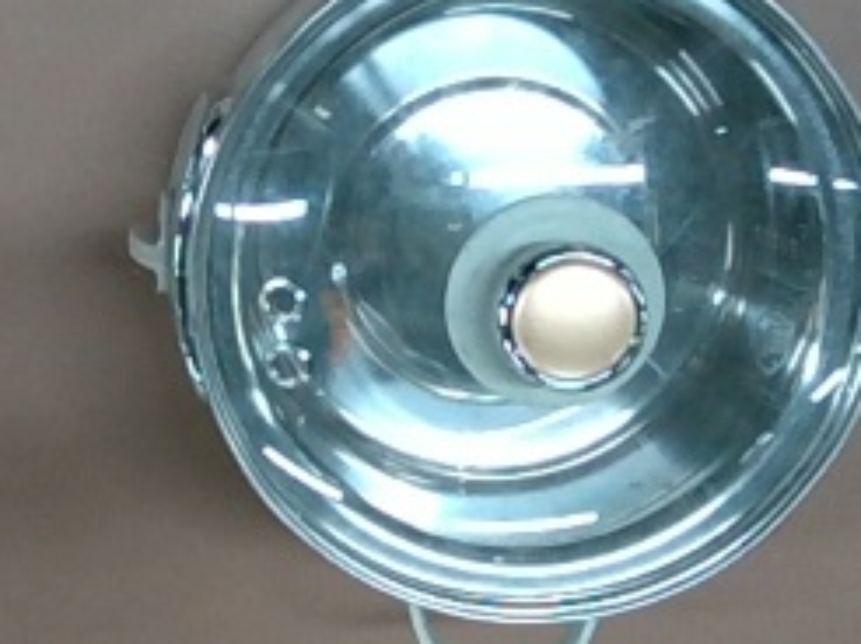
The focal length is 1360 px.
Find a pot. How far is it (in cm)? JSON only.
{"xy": [551, 302], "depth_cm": 40.9}
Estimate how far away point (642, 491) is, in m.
0.513
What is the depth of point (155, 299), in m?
0.593
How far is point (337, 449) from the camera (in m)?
0.487
